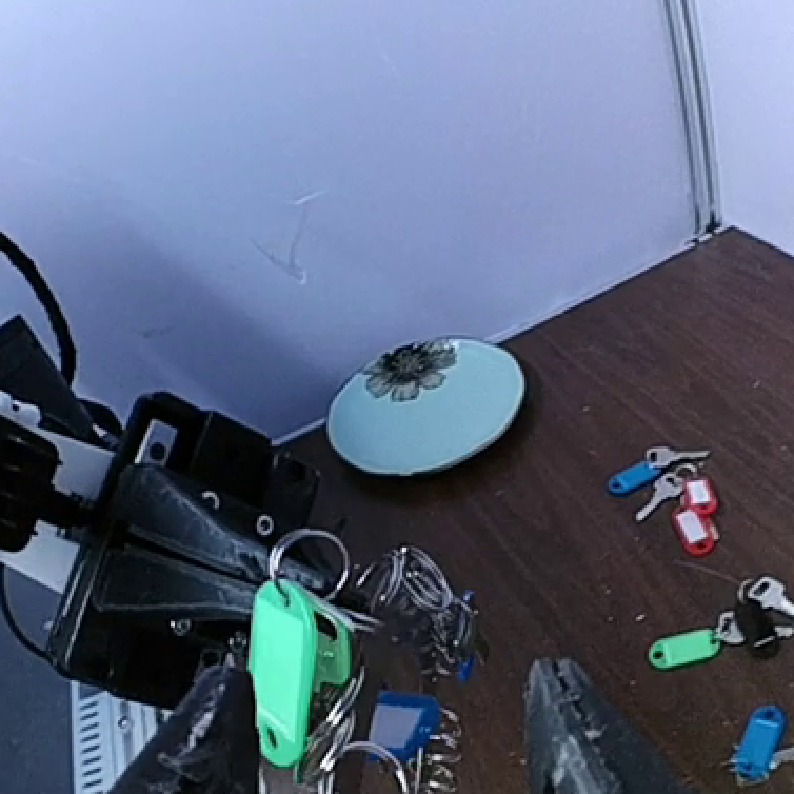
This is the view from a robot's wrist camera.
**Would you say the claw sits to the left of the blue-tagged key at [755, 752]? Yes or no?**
Yes

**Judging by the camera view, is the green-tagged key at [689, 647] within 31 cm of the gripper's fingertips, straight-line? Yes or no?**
No

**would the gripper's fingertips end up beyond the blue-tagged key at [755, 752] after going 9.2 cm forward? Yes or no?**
No

